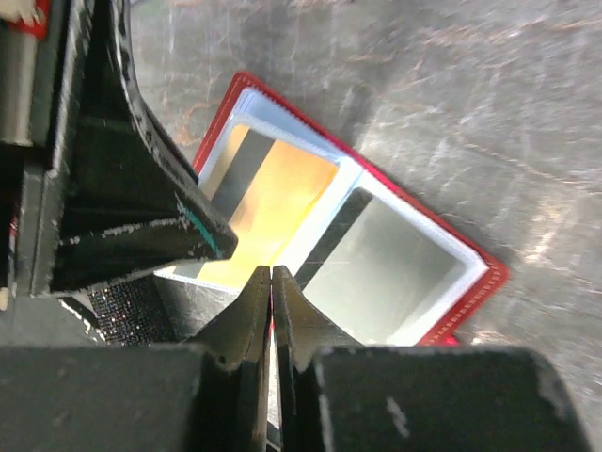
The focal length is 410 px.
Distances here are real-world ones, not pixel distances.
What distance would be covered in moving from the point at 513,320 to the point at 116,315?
0.204 metres

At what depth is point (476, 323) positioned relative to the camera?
0.607 ft

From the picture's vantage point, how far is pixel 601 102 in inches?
6.00

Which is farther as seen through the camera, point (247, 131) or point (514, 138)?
point (247, 131)

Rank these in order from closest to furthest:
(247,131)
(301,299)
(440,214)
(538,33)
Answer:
1. (301,299)
2. (538,33)
3. (440,214)
4. (247,131)

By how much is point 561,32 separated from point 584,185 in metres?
0.057

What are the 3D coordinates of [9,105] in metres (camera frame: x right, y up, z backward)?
(-0.071, 0.029, -0.093)

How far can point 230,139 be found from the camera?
0.209m

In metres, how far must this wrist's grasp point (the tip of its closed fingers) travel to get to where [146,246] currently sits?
0.049

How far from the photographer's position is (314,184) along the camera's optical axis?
0.649 feet

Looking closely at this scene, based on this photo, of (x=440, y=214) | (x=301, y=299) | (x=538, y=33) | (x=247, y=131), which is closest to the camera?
(x=301, y=299)

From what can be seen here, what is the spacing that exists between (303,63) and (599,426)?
0.202 meters

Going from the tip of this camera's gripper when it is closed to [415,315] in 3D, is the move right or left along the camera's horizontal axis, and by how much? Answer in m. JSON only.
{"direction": "right", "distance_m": 0.063}

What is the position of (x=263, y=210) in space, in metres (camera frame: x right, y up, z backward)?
(-0.020, 0.008, -0.211)

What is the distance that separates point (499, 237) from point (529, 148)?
3.7 cm

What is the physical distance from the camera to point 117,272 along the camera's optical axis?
0.146 meters

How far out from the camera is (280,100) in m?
0.201

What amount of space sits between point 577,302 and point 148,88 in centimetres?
24.1

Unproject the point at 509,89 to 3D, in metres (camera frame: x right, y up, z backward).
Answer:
(0.081, 0.053, -0.163)

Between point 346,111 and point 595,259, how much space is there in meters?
0.117

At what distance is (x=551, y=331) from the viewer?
173 millimetres

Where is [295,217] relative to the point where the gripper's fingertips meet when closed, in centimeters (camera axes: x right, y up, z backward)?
(0.8, 2.2, -5.6)

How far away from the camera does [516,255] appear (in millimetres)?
173

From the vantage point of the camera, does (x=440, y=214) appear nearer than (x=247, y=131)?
Yes

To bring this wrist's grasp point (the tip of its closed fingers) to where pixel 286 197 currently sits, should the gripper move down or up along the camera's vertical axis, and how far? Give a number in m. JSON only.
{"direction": "up", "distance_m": 0.032}

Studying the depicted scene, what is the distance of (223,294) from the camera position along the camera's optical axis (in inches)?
9.58

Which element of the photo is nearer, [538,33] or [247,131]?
[538,33]
